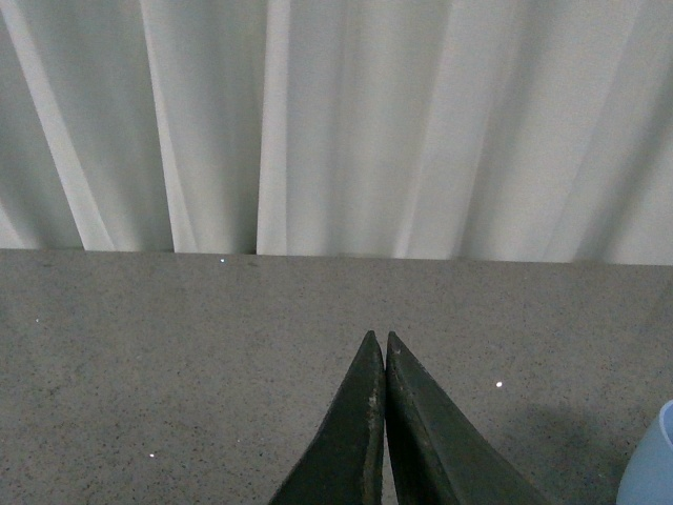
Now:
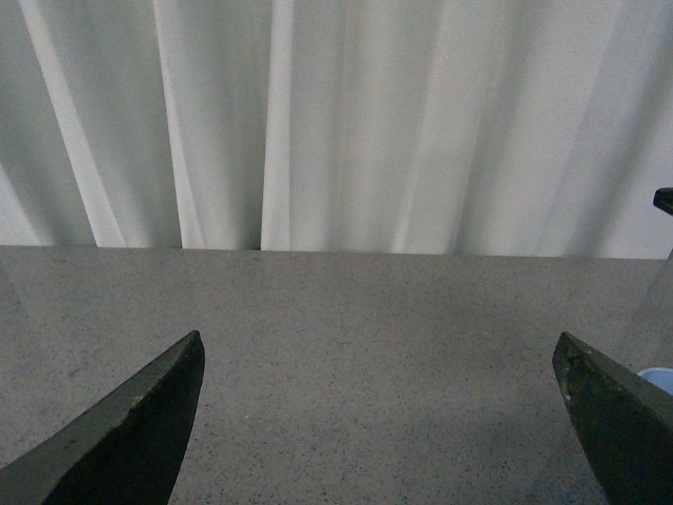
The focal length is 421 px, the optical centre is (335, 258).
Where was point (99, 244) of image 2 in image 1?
[86, 247]
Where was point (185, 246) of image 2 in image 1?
[177, 250]
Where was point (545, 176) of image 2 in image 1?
[556, 178]
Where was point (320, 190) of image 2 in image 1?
[318, 192]
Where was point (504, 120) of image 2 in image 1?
[514, 119]
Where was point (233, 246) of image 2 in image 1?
[228, 249]
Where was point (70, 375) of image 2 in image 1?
[51, 392]
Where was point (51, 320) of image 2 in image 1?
[32, 330]
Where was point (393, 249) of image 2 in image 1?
[395, 253]
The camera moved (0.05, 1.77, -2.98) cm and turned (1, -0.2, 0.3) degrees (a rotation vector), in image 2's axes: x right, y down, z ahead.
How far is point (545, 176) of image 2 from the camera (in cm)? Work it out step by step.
In image 1: (556, 178)
Lens distortion: small
With the camera's turn undone = (556, 178) rotated by (-1, 0.2, -0.3) degrees = (557, 184)
Shift in x = 557 - 545 = 12 px
Pixels from centre = 557 - 335 = 222 px
Depth = (focal length × move right - pixels from centre × move ahead) / shift = (421 × 0.05 - 222 × (-2.98)) / 12 = (21.05 - (-661.56)) / 12 = 682.61 / 12 = 56.9 cm
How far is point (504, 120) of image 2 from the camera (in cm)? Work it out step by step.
In image 1: (514, 119)
Lens distortion: small
With the camera's turn undone = (514, 119) rotated by (-1, 0.2, -0.3) degrees = (514, 126)
Shift in x = 514 - 504 = 10 px
Pixels from centre = 514 - 335 = 179 px
Depth = (focal length × move right - pixels from centre × move ahead) / shift = (421 × 0.05 - 179 × (-2.98)) / 10 = (21.05 - (-533.42)) / 10 = 554.47 / 10 = 55.4 cm
